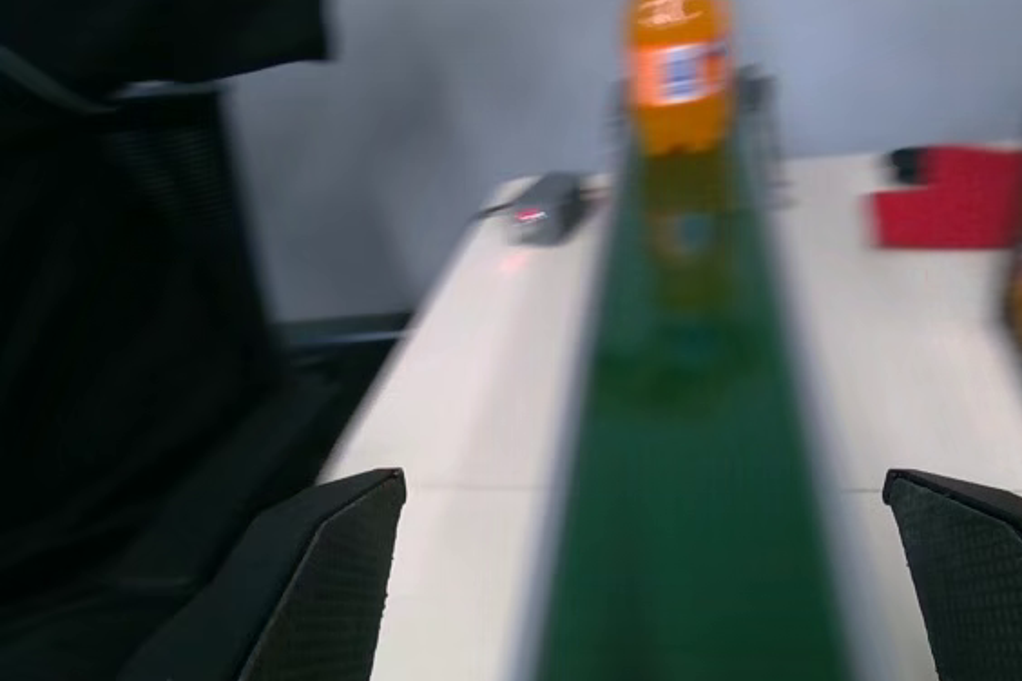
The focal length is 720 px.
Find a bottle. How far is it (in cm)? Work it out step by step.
Position in the image: (678, 31)
Edges: (629, 75), (731, 75)
Apparent span = 731 − 629 = 102 px
Real span ≈ 5.9 cm
Depth = focal length × real span / apparent span = 720 × 5.9 / 102 = 41.6 cm
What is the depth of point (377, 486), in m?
0.09
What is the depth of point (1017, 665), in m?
0.07
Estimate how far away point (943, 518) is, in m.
0.09
